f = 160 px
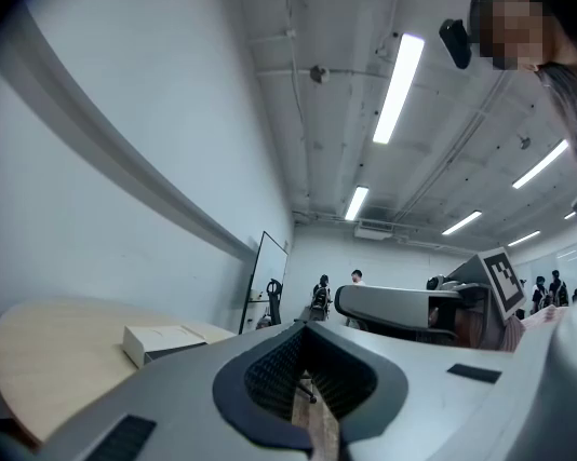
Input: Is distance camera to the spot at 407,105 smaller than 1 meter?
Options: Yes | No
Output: No
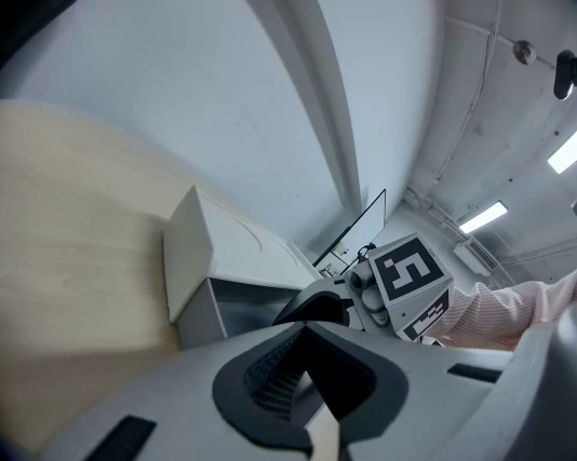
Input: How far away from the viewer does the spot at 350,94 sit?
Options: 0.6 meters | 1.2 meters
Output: 0.6 meters
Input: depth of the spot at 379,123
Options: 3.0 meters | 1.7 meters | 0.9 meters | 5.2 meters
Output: 0.9 meters
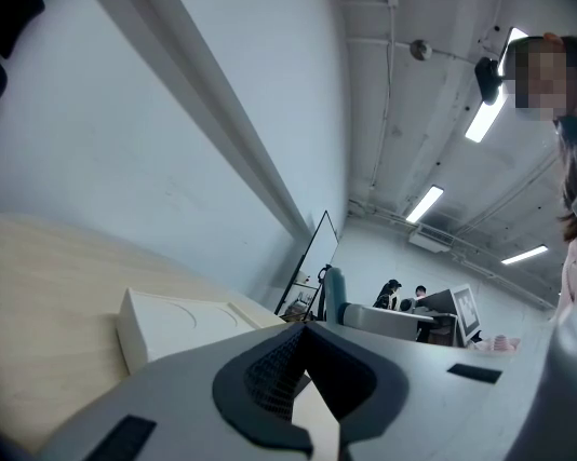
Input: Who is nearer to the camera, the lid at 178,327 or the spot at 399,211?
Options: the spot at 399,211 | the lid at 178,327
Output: the lid at 178,327
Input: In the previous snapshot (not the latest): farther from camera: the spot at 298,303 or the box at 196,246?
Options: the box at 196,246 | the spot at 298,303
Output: the spot at 298,303
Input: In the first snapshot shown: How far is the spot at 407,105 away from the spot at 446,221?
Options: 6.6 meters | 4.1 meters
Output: 4.1 meters
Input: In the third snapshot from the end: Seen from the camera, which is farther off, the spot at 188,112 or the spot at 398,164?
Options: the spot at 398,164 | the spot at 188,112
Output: the spot at 398,164
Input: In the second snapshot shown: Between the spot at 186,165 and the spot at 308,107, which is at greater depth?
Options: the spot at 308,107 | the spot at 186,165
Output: the spot at 308,107
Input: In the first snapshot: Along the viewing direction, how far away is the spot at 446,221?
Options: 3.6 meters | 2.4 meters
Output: 3.6 meters
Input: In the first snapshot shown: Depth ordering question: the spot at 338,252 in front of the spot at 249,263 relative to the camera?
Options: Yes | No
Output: No
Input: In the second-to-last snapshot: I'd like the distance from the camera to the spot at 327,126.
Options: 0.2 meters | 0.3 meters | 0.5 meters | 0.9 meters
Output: 0.9 meters
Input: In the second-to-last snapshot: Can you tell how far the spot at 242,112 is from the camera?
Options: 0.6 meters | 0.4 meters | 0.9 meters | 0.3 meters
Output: 0.6 meters
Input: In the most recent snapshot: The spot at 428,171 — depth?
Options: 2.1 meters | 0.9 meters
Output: 2.1 meters
